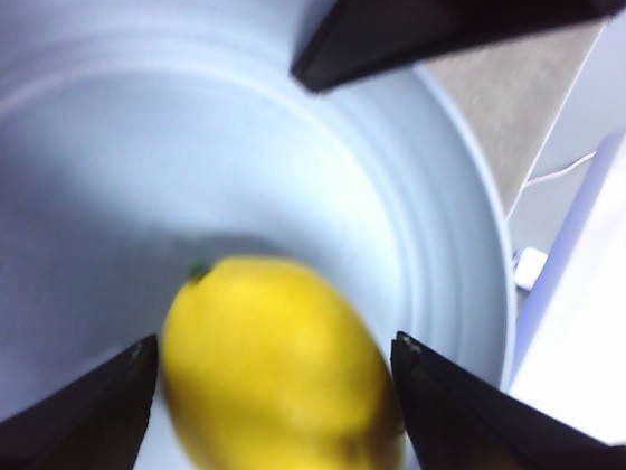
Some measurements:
- Hey, is the hand aimed at the plate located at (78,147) to within about 4 cm?
- No
- Going 3 cm along the direction the fingers point: short of the plate still?
- Yes
- Quick one: fingertip distance to the lemon?
- 2.3 cm
